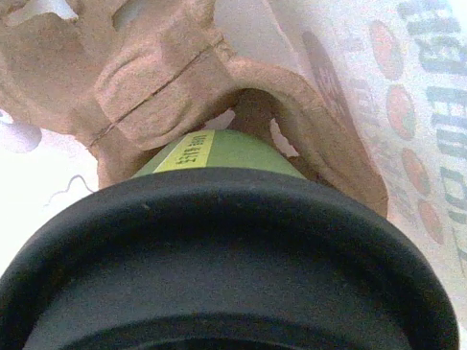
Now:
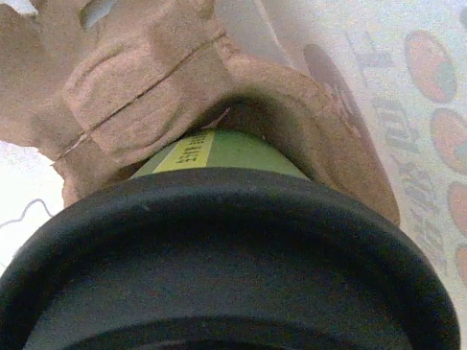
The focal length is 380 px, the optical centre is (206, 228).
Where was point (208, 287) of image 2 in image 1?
on the gripper
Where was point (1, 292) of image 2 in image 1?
on the gripper
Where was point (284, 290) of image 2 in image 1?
on the gripper
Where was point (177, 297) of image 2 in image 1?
on the gripper
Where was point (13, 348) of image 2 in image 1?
on the gripper
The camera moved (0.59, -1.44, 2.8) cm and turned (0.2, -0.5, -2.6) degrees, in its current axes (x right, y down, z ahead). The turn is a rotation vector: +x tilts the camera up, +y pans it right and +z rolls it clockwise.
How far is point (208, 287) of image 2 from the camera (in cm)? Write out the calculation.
In image 1: it moves with the camera, so can't triangulate
Estimated depth ≈ 5.2 cm
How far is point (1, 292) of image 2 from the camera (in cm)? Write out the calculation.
In image 1: it moves with the camera, so can't triangulate
Estimated depth ≈ 6.5 cm
